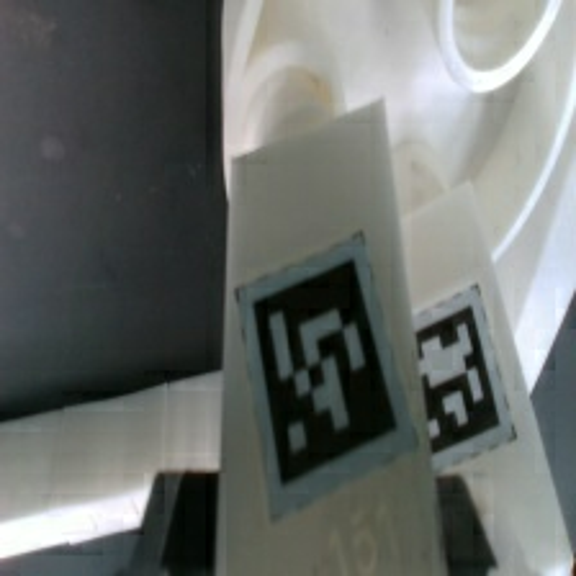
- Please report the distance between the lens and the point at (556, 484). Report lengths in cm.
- 31.8 cm
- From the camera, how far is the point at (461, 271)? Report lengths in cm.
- 12.0 cm
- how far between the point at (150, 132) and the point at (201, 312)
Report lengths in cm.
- 5.7 cm
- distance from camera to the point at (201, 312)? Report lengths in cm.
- 18.5 cm
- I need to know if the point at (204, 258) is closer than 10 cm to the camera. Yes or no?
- No
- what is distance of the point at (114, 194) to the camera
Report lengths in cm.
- 15.2 cm
